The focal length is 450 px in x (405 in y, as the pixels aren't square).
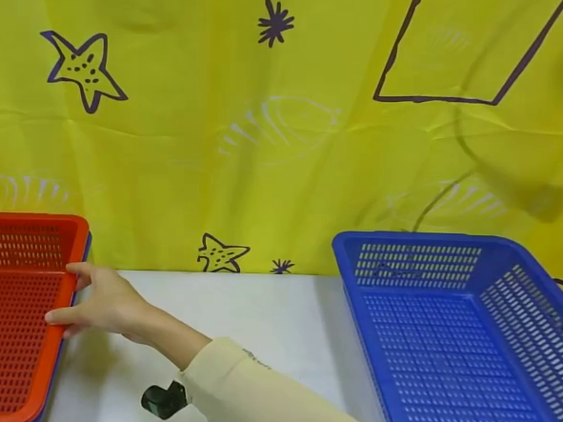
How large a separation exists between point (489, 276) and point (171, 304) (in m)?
0.47

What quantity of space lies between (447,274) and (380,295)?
10.4 centimetres

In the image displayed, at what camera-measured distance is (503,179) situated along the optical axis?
667 mm

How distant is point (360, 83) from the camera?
53.2 centimetres

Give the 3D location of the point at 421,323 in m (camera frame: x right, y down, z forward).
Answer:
(0.192, 0.180, 0.713)

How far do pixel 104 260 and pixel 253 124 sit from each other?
1.112 ft

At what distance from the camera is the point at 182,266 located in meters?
0.72

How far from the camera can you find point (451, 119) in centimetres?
60.3

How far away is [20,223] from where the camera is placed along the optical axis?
1.960ft

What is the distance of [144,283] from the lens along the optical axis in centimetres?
70.8

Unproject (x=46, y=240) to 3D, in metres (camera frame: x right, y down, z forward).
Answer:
(-0.349, 0.049, 0.617)

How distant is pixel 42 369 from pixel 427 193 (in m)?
0.55

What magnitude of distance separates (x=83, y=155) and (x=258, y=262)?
337mm

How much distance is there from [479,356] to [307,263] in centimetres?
25.6

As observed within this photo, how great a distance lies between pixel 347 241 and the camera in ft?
2.28

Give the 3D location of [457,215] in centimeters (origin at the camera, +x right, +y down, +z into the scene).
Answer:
(23.3, 0.9, 70.7)

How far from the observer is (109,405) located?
1.713 feet

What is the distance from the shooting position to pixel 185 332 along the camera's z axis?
0.42m
